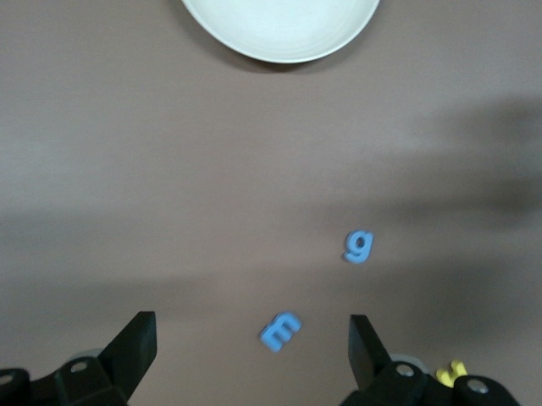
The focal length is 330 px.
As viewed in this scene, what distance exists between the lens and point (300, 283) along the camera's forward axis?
33.7 cm

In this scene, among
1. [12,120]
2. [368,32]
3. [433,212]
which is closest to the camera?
[12,120]

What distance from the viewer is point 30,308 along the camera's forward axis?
29.8cm

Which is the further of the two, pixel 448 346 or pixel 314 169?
pixel 448 346

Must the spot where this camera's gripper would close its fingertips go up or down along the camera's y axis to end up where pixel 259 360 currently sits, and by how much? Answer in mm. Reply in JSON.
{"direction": "down", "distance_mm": 96}

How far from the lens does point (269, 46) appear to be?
0.997 ft

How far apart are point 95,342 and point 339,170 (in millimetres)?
290

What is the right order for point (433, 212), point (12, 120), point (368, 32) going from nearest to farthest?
point (12, 120) < point (368, 32) < point (433, 212)

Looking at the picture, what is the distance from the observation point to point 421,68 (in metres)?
0.343

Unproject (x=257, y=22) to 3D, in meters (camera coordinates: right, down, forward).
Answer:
(-0.015, -0.173, 0.306)

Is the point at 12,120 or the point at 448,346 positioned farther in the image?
the point at 448,346

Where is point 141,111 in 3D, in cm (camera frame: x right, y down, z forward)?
(-12.2, -8.9, 30.3)

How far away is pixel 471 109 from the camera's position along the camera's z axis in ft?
1.165

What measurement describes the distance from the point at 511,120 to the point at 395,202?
0.166 meters

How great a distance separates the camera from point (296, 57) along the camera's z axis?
0.991ft

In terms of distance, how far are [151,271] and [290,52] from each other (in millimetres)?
246

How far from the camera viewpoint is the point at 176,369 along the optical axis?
32.3 centimetres

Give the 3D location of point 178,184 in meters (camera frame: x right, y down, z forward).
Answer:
(-0.091, -0.021, 0.312)

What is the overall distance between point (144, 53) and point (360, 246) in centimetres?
28.1

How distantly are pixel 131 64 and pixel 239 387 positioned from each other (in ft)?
1.089

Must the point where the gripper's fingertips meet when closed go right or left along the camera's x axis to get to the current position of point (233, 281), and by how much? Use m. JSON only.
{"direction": "left", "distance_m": 0.030}

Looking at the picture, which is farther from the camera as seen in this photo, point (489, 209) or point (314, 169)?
point (489, 209)

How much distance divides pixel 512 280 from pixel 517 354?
9.0 centimetres

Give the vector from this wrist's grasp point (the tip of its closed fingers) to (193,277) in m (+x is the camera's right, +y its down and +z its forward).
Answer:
(-0.068, 0.006, 0.155)

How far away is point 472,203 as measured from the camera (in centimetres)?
36.2

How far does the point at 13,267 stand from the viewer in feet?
0.964

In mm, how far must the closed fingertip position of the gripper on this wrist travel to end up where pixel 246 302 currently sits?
170
